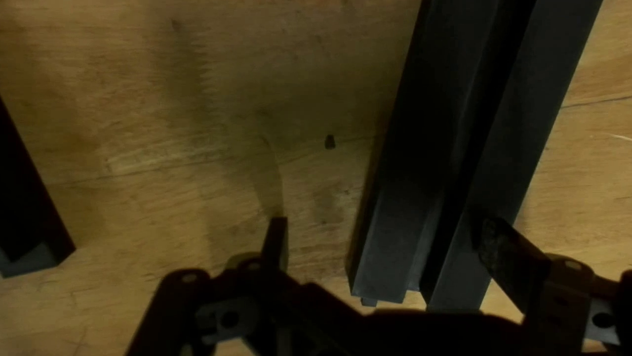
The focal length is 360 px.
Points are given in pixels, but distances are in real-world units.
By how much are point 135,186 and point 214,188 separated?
0.114 ft

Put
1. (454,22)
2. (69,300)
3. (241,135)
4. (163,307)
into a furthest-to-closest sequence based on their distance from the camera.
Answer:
1. (69,300)
2. (241,135)
3. (454,22)
4. (163,307)

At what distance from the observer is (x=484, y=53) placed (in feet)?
0.465

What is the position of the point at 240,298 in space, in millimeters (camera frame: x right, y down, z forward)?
(-24, 36, 110)

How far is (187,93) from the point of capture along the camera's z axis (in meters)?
0.151

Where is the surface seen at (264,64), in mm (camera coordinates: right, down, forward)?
(-22, -47, 149)

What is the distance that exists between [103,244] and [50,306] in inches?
1.82

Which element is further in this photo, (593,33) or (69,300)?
(69,300)

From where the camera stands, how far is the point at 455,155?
6.11 inches

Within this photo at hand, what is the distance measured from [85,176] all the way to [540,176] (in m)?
0.208

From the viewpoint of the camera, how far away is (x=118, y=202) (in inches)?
6.48

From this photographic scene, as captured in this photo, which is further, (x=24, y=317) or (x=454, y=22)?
(x=24, y=317)

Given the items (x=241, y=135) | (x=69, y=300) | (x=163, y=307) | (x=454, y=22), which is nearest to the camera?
(x=163, y=307)

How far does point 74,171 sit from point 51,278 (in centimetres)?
5.8

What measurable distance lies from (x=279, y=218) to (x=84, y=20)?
0.355 feet

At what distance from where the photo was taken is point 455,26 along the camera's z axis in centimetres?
13.7

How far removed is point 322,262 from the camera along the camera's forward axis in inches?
7.07

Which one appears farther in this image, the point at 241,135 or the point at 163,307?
the point at 241,135

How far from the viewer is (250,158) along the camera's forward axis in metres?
0.161

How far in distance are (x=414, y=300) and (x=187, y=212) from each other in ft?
0.402

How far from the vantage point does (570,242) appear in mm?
184

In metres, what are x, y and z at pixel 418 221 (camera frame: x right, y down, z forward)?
(0.045, 0.018, 0.161)

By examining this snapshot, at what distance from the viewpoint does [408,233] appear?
6.39 inches
